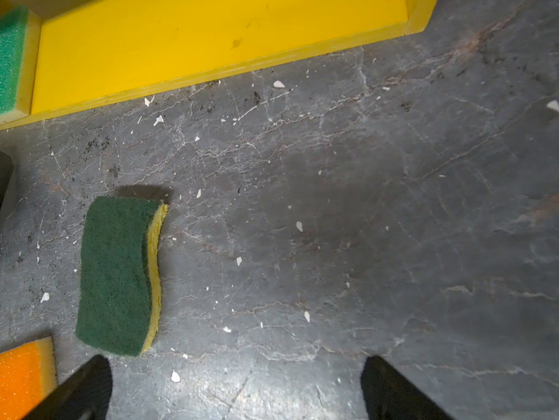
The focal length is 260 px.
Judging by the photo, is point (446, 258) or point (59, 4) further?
point (59, 4)

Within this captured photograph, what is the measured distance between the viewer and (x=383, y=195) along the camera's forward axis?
0.184 meters

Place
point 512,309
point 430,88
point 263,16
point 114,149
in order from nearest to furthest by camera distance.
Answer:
point 512,309, point 430,88, point 263,16, point 114,149

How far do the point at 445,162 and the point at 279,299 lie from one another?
13.2 cm

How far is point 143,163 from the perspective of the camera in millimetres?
226

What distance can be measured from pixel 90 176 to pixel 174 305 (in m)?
0.150

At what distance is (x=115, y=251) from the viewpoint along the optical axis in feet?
0.615

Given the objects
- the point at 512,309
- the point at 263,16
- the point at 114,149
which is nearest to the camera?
the point at 512,309

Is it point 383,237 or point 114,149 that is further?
point 114,149

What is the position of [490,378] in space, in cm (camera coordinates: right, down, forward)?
(11.0, 8.4, 16.0)

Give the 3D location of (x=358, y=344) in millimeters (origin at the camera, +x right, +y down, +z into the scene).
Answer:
(47, 78, 173)

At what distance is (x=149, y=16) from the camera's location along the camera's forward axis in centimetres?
23.5

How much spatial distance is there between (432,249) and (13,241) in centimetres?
38.7

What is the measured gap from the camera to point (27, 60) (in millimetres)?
250

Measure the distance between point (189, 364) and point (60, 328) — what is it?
14.0 cm

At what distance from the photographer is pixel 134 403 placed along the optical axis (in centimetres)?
19.2

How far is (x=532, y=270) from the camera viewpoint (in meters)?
0.165

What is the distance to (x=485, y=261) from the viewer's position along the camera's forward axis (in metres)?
0.169

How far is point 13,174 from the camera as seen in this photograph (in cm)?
26.1

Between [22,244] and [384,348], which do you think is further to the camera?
[22,244]

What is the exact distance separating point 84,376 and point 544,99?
0.831 feet

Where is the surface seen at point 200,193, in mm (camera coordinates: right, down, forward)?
(-67, -12, 210)

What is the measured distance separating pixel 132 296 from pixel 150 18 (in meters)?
0.235
